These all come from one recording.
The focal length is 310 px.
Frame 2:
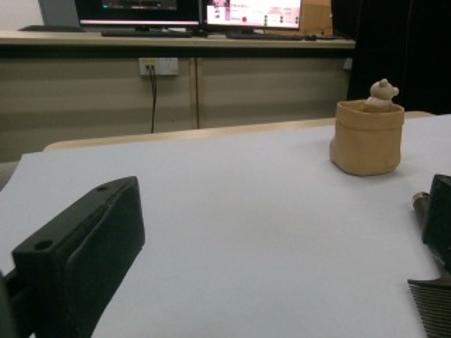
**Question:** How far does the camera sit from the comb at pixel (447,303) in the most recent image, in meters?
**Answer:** 0.186 m

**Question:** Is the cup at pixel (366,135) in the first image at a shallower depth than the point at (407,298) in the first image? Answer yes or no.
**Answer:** no

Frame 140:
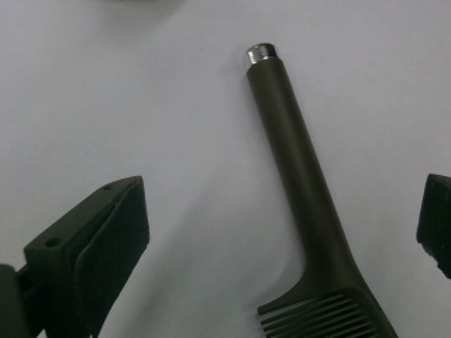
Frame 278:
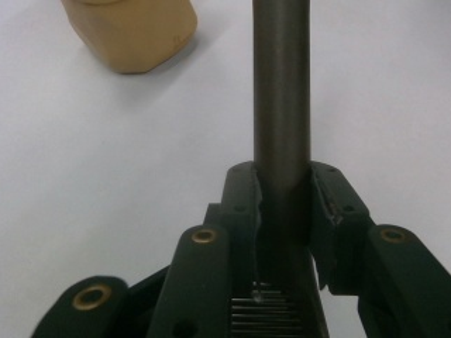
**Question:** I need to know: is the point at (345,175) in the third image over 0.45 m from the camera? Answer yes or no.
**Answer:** no

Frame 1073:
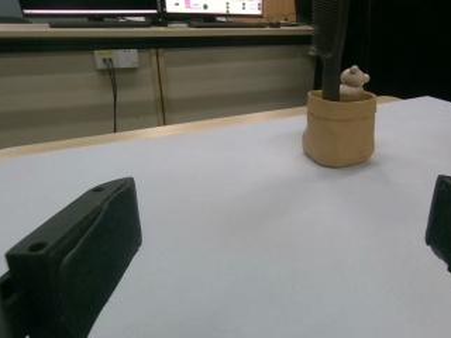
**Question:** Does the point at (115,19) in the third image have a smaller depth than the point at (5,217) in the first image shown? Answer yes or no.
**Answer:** yes

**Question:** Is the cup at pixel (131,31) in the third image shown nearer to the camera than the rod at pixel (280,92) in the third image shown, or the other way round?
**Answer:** the rod

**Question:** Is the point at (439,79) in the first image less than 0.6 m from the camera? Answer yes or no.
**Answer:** no

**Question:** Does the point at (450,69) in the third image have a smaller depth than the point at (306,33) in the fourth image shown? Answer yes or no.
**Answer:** yes

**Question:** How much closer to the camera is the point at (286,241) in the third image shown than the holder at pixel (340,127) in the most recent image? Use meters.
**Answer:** 0.236 m

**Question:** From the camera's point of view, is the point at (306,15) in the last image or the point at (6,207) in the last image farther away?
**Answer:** the point at (306,15) in the last image

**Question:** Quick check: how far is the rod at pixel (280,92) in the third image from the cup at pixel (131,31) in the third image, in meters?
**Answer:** 0.149 m

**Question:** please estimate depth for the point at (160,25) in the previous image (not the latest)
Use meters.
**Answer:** 0.201 m

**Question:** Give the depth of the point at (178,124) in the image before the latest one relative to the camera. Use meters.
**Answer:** 0.210 m

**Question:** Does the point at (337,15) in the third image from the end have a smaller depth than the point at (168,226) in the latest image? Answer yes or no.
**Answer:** yes

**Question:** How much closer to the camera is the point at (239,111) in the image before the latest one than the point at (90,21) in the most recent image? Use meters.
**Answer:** 1.265 m

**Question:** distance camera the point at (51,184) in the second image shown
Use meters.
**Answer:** 0.142 m

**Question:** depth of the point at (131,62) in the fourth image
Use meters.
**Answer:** 1.355 m

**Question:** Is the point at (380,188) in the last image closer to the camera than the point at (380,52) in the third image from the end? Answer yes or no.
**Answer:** no

